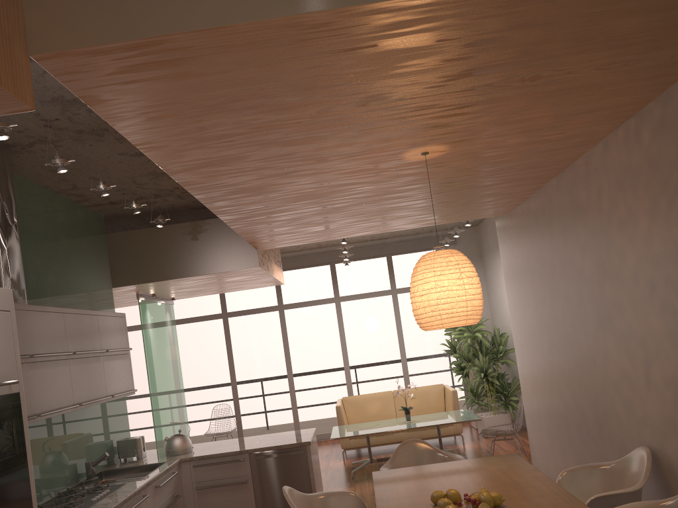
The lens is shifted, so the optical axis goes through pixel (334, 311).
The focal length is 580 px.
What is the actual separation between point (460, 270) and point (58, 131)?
2.78m

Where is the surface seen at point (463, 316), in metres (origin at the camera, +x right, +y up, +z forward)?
(0.70, -0.03, 3.19)

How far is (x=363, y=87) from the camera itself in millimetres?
2386

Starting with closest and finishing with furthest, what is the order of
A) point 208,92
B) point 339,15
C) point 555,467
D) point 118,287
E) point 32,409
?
point 339,15, point 208,92, point 32,409, point 555,467, point 118,287

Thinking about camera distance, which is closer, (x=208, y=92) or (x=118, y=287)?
(x=208, y=92)

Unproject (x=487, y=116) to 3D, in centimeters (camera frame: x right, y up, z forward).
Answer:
(77, 98, 293)

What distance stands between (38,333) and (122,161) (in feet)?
5.10

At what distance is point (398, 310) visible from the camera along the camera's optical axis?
10383 mm

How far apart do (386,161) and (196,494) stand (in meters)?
3.49

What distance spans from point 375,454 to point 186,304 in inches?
173

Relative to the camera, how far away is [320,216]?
4.80 meters

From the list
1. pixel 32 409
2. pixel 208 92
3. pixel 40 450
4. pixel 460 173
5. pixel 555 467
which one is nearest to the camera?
pixel 208 92

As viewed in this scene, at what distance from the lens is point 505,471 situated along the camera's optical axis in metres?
3.67

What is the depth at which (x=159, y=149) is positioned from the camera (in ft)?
9.08

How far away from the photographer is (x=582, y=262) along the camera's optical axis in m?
4.25

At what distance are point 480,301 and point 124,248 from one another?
419cm

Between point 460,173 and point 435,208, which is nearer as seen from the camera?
point 460,173

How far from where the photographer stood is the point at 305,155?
10.4ft

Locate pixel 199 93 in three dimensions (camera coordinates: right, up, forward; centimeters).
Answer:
(-52, 83, 223)

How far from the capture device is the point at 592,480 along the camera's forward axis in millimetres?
3880

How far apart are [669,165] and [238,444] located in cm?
427

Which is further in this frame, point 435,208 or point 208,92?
point 435,208

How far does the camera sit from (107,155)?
442cm
